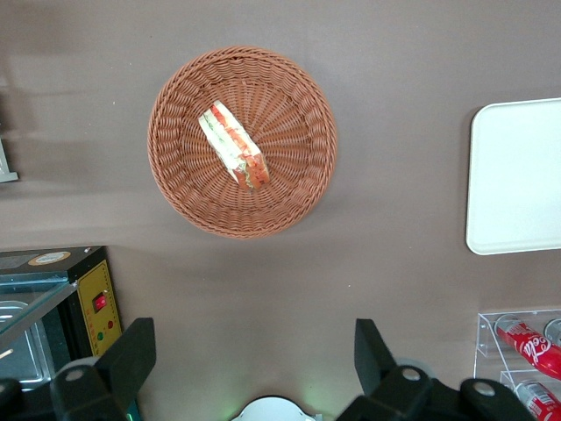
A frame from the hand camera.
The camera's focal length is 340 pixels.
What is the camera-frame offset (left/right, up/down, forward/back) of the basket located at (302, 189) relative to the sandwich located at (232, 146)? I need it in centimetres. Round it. right 10 cm / down 5 cm / forward 10 cm
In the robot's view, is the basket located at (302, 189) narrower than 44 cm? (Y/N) Y
